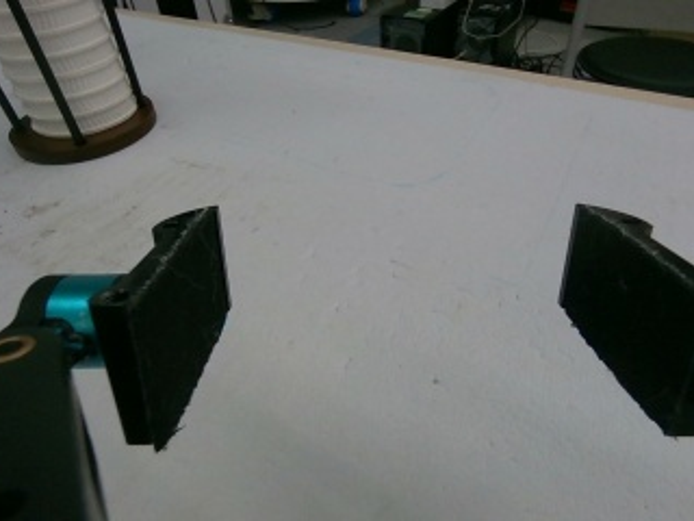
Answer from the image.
Do you think the surface at (x=44, y=113) or the surface at (x=178, y=244) is closer to the camera?
Answer:
The surface at (x=178, y=244).
Distance of the surface at (x=116, y=64) from the lens, in centimeters?
Answer:
Approx. 35.3 centimeters.
From the camera's point of view, is the surface at (x=207, y=96) or the surface at (x=523, y=142) farther away?
Answer:
The surface at (x=207, y=96).
Taking depth into account, what's the distance between the surface at (x=207, y=96) and the surface at (x=636, y=74), in centimeters?
Answer:
Approx. 89.7 centimeters.
I need to know: is the surface at (x=157, y=109) over 80 centimeters from the camera? Return a boolean.
Answer:
False
How far back from the lens is the surface at (x=636, y=74), in centimeters?
Answer:
Approx. 92.5 centimeters.
How long would a straight line from the surface at (x=178, y=244) to the surface at (x=157, y=109) be, in centimeters?
Answer:
Approx. 36.9 centimeters.
